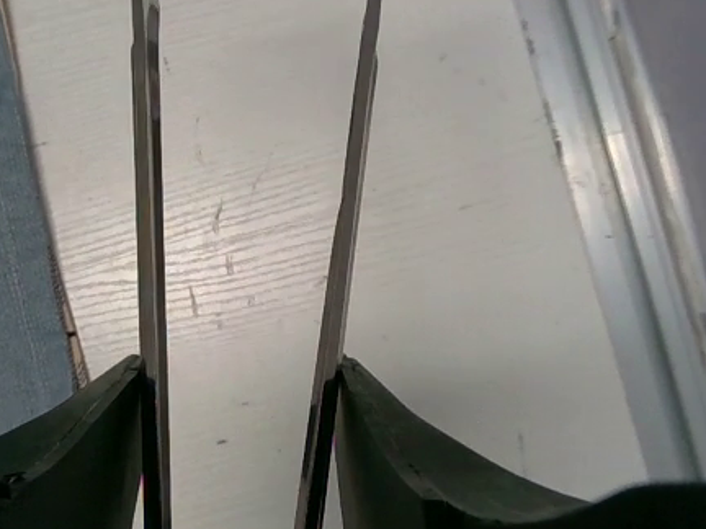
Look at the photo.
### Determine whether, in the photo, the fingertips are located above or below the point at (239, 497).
above

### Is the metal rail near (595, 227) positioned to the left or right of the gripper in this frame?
right

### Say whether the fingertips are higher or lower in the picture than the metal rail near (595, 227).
lower

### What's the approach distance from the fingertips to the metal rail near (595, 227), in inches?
about 5.2 in

